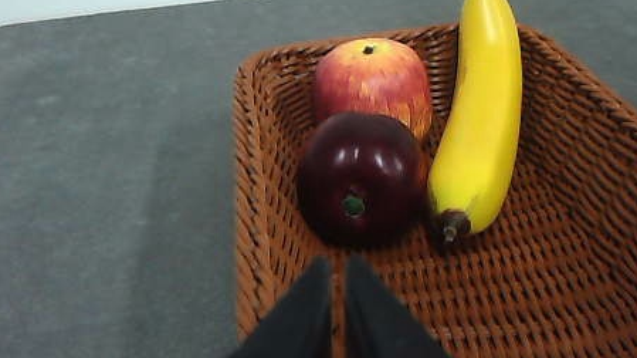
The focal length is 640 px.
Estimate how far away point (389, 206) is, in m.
0.30
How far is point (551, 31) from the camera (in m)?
0.57
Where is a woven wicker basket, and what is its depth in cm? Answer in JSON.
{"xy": [616, 303], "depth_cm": 27.6}
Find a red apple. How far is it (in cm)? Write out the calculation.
Location: (373, 76)
Edge pixels: (315, 73), (429, 95)
Span in the image = sqrt((429 - 315)^2 + (95 - 73)^2) = 116 px
True span: about 6.6 cm
Distance from the camera = focal length * true span / span in the image = 640 * 6.6 / 116 = 36.4 cm
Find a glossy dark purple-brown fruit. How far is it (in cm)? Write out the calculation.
Location: (363, 168)
Edge pixels: (361, 114), (361, 246)
Span in the image = 246 - 114 = 132 px
True span: about 6.3 cm
Distance from the camera = focal length * true span / span in the image = 640 * 6.3 / 132 = 30.5 cm
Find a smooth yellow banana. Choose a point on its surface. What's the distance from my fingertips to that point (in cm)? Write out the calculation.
Where the fingertips would meet: pixel (343, 275), depth: about 12.3 cm
Smooth yellow banana: pixel (471, 169), depth: about 30.2 cm
Forward = object depth - fingertip depth = 30.2 - 12.3 = 17.9 cm
Right of the fingertips: about 6.2 cm
Down from the fingertips: about -0.6 cm
Distance = sqrt(forward^2 + right^2 + down^2) = sqrt(17.9^2 + 6.2^2 + (-0.6)^2) = 19.0 cm
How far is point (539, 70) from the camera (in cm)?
38.4
